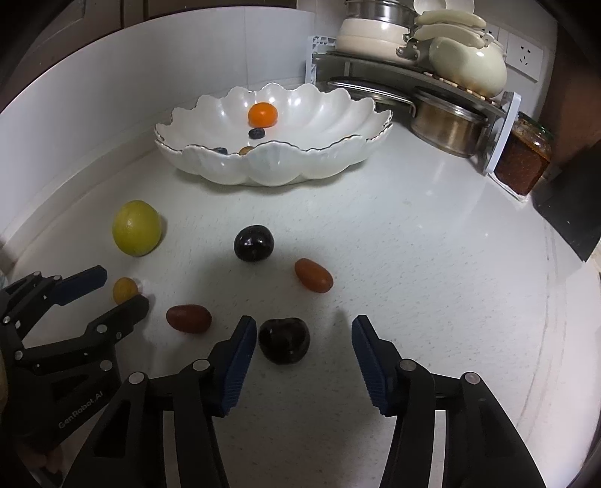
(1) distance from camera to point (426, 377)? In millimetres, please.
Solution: about 65 mm
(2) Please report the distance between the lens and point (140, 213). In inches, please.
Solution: about 6.0 in
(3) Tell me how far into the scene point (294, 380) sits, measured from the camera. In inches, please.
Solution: about 4.7 in
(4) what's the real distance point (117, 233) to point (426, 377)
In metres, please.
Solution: about 0.223 m
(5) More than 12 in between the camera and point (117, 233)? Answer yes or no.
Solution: no
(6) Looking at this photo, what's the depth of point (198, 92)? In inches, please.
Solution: about 12.0 in
